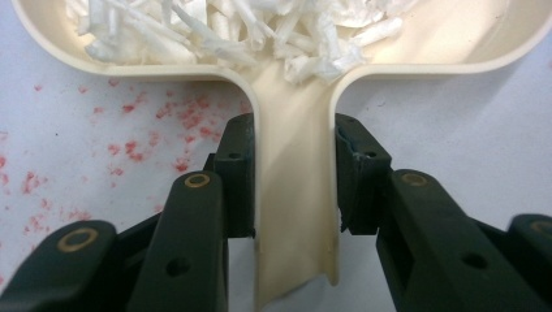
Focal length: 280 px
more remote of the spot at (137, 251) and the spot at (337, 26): the spot at (337, 26)
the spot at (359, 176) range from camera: 73 mm
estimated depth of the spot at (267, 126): 97 mm
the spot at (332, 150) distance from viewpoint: 89 mm
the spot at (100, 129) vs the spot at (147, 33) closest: the spot at (147, 33)
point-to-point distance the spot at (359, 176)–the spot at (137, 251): 56 mm
